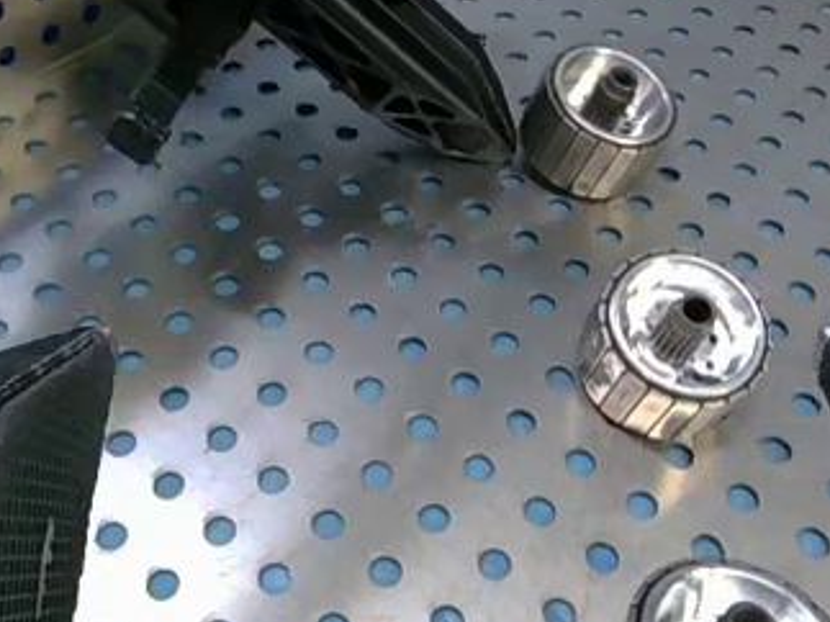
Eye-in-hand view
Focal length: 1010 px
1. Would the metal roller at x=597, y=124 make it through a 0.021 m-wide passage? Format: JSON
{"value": false}
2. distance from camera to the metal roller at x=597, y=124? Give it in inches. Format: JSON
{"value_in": 10}
